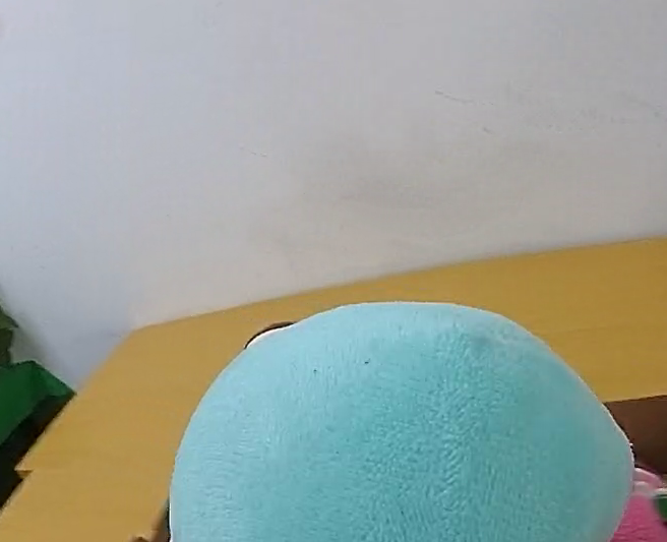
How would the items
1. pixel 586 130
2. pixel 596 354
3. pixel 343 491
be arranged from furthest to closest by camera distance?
pixel 586 130, pixel 596 354, pixel 343 491

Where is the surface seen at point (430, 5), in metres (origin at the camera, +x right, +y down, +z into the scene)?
(0.118, -0.350, 0.757)

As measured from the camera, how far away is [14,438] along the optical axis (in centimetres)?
127.2

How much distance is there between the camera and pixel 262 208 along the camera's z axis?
0.974m

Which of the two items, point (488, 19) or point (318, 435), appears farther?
point (488, 19)

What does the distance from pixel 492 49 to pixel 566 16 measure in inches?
4.17

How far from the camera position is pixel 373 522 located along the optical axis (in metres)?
0.083

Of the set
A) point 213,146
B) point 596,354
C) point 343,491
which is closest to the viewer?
point 343,491

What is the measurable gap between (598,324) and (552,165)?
0.811ft

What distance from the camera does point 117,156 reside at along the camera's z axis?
1.000 m

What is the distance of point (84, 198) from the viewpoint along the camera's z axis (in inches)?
41.69

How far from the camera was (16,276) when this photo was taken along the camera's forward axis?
1206mm

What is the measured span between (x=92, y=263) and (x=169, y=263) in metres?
0.177

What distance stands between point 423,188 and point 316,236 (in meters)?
0.186

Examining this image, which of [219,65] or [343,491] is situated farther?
[219,65]

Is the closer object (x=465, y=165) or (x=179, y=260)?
(x=465, y=165)

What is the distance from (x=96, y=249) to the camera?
1.110 meters

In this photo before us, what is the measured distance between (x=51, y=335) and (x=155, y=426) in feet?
1.896

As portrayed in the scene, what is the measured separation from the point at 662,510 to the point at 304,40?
734 millimetres

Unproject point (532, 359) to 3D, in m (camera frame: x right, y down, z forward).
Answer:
(0.034, 0.014, 0.102)

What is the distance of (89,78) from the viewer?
3.092ft

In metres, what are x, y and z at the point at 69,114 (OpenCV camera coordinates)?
(-0.442, -0.285, 0.984)

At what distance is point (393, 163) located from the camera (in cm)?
87.8
